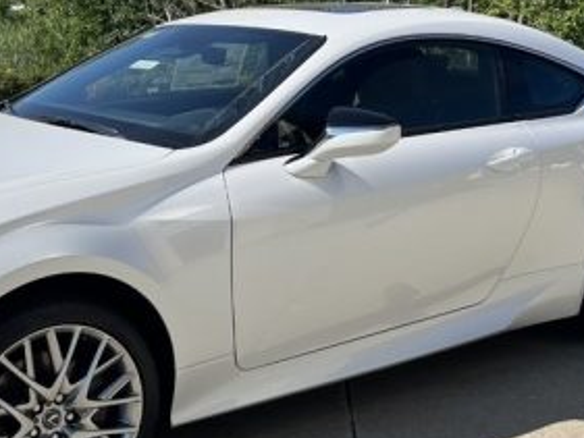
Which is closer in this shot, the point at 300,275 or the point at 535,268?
the point at 300,275

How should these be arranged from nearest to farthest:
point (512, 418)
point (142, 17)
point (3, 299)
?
point (3, 299), point (512, 418), point (142, 17)

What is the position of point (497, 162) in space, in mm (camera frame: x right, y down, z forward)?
(796, -219, 4143)

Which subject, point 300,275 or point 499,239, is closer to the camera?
point 300,275

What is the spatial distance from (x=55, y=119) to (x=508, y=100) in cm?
184

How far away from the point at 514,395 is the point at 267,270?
144 cm

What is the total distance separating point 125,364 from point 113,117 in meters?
1.06

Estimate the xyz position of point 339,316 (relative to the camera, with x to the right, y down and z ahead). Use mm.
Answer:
(164, 341, 3675)

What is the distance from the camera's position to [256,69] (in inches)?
149

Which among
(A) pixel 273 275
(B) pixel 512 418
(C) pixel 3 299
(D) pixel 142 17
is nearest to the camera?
(C) pixel 3 299

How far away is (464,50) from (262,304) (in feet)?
4.98

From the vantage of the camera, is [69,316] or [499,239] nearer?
[69,316]

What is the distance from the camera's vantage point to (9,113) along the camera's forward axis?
13.8ft

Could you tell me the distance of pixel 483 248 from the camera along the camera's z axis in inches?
163

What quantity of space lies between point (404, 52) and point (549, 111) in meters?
0.81

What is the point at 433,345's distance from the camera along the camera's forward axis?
4053 mm

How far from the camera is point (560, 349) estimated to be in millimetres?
4879

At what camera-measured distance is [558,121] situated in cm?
449

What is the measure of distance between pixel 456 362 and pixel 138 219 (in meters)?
2.04

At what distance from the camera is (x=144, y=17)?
1493 centimetres

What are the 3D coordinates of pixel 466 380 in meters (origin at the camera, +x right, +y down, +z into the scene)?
(0.73, 0.68, 4.47)

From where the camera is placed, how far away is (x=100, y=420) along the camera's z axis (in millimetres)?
3175

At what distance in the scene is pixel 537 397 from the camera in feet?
14.1
